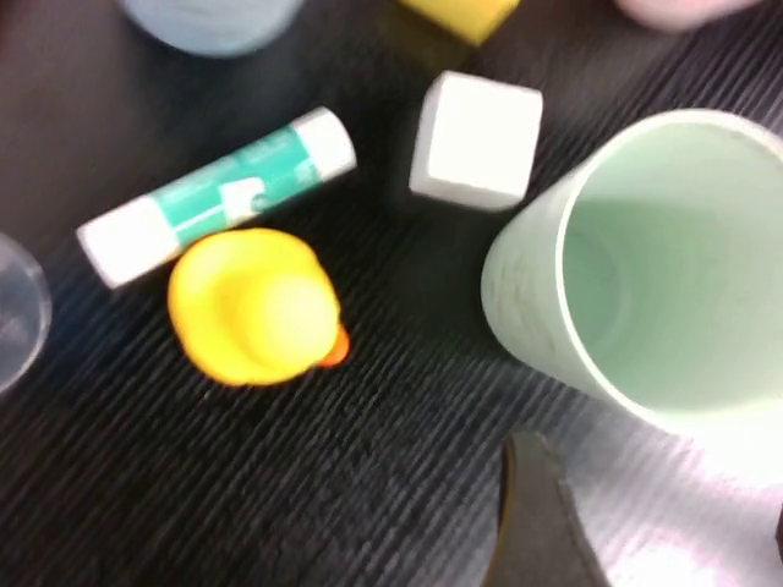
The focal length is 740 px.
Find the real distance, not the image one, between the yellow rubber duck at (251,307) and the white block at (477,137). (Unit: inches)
3

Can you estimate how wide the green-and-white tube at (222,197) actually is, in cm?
2

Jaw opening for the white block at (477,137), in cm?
4

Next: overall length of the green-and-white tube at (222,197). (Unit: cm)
9

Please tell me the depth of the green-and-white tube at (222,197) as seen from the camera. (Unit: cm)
23

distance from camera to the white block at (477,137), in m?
0.23

